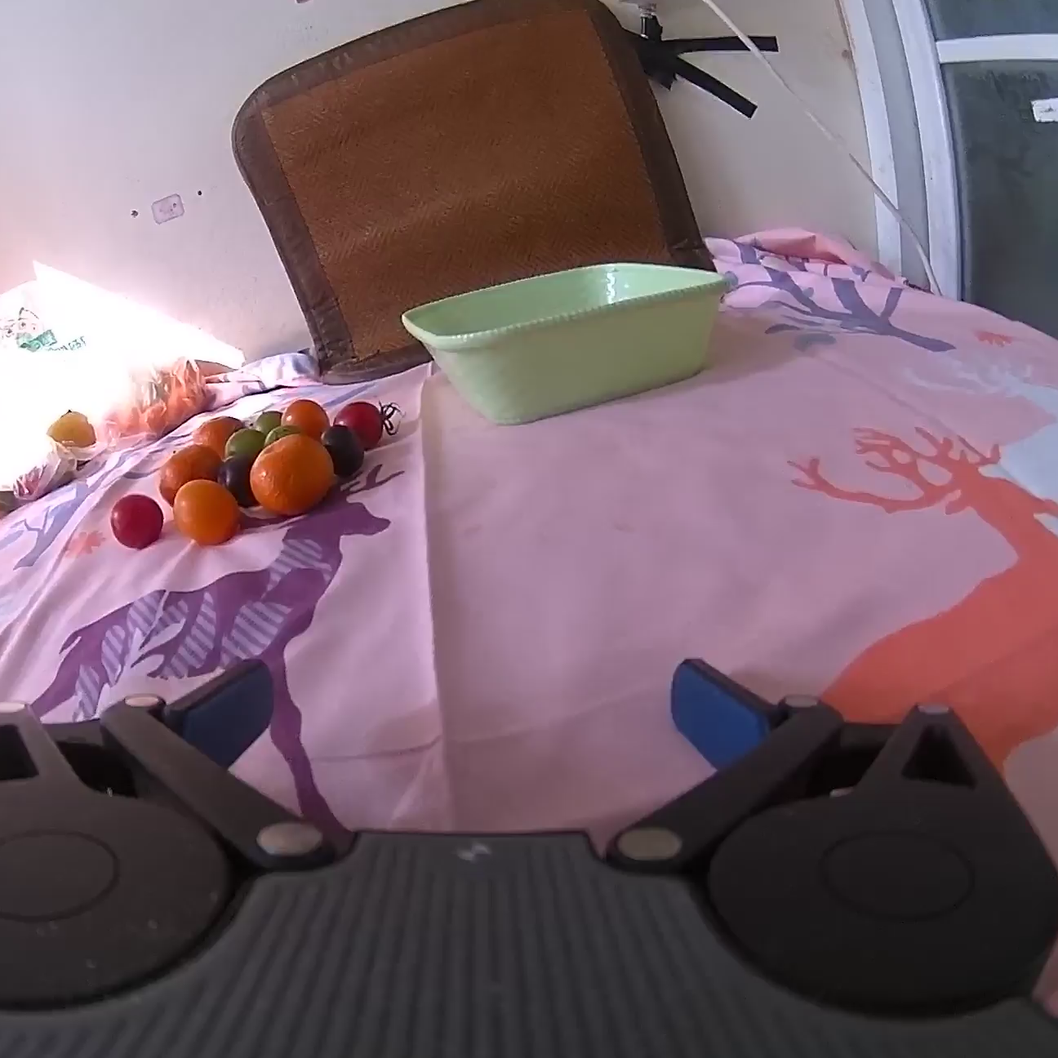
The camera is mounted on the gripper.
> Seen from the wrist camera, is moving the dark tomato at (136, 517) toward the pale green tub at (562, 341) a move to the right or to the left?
right
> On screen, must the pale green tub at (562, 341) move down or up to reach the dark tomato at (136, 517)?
down
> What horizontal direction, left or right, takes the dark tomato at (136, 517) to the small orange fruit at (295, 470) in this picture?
right
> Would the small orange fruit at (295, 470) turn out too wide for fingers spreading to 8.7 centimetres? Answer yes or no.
no
